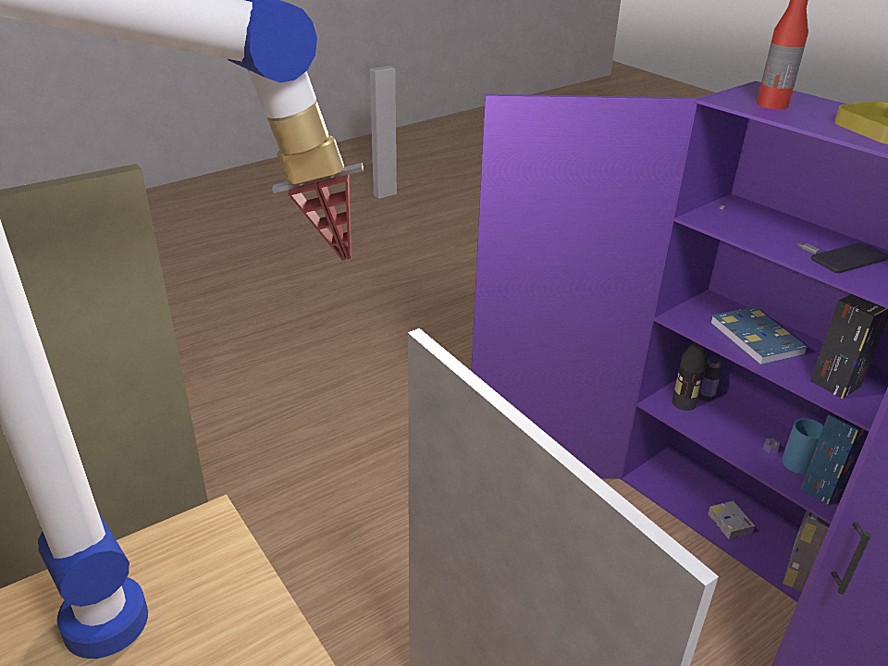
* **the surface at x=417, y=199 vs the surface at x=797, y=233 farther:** surface at x=417, y=199
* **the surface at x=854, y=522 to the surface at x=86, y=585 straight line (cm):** 109.0
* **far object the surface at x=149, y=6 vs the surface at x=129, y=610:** surface at x=129, y=610
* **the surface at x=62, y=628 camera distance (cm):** 84.5
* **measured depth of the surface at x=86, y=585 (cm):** 79.8
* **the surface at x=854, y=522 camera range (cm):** 121.8
